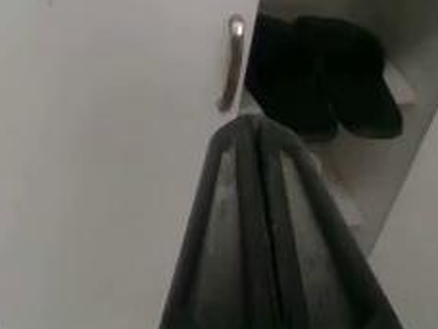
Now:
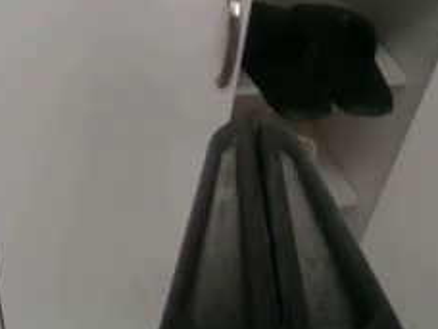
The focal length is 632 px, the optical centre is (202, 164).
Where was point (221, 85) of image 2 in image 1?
[223, 108]
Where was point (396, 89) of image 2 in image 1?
[406, 107]
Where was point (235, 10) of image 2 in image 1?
[237, 30]
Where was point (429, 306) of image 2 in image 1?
out of view
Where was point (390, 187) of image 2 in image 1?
[398, 208]
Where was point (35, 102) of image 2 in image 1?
[25, 128]
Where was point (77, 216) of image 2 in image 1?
[71, 243]
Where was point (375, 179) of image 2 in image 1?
[382, 199]
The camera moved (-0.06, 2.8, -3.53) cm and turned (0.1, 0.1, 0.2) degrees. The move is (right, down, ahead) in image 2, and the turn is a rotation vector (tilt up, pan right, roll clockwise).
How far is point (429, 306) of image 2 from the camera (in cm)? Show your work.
In image 1: out of view, so can't triangulate
Depth by eye ≈ 92.7 cm
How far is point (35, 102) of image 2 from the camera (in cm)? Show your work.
In image 1: (25, 128)
Lens distortion: small
Corrected for the turn = (25, 128) rotated by (-0.1, -0.1, -0.2) degrees = (24, 130)
Disparity in y = 130 - 102 = 28 px
Pixels from centre = 130 - 164 = -34 px
Depth = (focal length × move down - pixels from centre × move ahead) / disparity = (632 × 2.8 - (-34) × (-3.53)) / 28 = (1769.6 - 120.02) / 28 = 1649.58 / 28 = 58.9 cm
